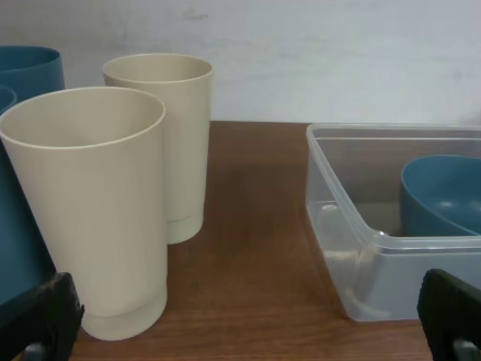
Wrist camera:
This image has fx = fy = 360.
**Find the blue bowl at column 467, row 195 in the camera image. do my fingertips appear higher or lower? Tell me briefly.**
The fingertips are lower in the camera image.

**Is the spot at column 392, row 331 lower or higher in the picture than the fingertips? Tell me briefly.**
The spot at column 392, row 331 is lower in the picture.

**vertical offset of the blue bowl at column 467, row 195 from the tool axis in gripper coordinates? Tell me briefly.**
Move 139 millimetres down.

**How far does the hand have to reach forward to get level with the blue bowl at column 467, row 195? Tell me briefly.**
279 millimetres more.

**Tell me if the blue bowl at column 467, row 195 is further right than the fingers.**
yes

